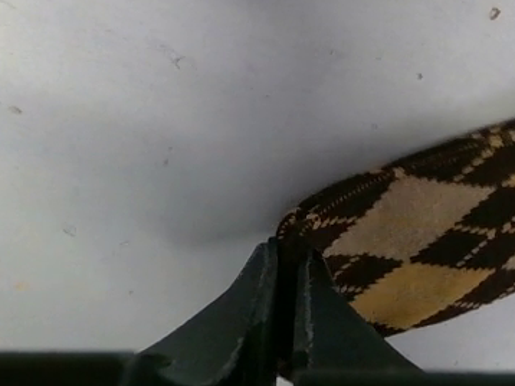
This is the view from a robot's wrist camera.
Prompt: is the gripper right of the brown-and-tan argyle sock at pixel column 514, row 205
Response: Nope.

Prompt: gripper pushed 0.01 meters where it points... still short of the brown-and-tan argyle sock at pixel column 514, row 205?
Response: Yep.

